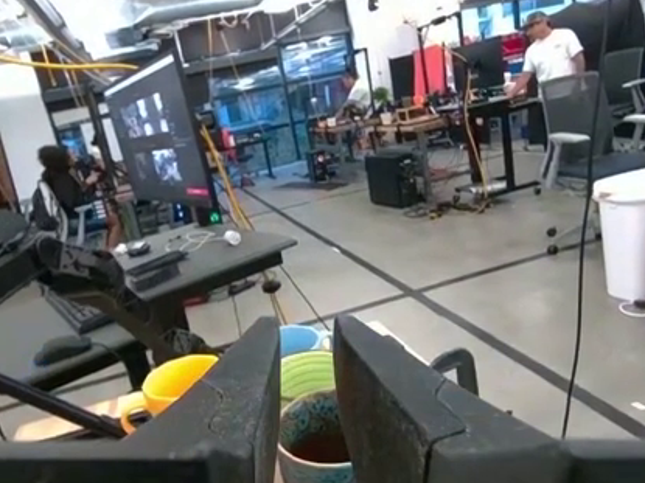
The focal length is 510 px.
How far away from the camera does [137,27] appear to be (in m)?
4.824

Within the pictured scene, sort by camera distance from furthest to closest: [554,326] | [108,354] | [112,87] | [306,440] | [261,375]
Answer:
[554,326], [112,87], [108,354], [306,440], [261,375]

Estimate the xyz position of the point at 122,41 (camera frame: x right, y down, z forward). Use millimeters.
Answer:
(-2086, -2087, 5022)

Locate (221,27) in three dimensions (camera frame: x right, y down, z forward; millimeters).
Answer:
(-1152, -2424, 5603)

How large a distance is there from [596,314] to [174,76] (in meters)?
2.478

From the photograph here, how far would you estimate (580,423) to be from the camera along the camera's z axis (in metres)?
1.988

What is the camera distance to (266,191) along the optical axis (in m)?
6.338

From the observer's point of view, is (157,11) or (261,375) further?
(157,11)

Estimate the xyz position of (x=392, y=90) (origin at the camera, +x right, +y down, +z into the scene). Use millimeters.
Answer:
(771, -1710, 5857)

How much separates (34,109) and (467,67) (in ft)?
13.954

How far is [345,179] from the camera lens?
664.4cm

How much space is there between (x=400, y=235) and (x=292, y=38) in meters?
2.845

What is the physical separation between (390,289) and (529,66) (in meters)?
2.337

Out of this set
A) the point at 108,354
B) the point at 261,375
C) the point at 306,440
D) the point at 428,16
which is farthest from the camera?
the point at 428,16

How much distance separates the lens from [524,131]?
215.68 inches

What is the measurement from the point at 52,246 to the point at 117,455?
58.2 cm

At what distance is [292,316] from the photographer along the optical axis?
322.9 centimetres

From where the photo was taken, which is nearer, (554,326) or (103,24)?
(554,326)

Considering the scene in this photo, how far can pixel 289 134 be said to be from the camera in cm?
608.5

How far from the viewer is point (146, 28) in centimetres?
496.8

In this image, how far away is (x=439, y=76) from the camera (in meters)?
5.332

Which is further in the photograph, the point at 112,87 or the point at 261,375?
the point at 112,87

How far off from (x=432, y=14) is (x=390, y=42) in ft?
1.764
